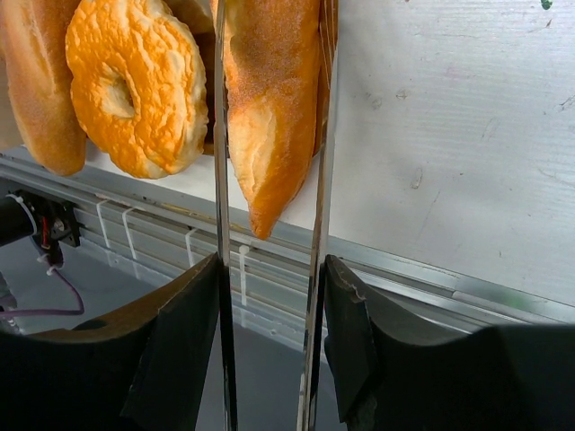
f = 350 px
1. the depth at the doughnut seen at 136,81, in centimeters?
25.2 centimeters
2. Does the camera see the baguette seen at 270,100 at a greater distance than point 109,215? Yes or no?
no
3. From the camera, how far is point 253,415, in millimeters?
440 millimeters
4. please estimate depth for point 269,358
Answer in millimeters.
377 millimeters
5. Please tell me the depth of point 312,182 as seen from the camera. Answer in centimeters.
25.8 centimeters
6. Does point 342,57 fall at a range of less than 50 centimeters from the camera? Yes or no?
yes
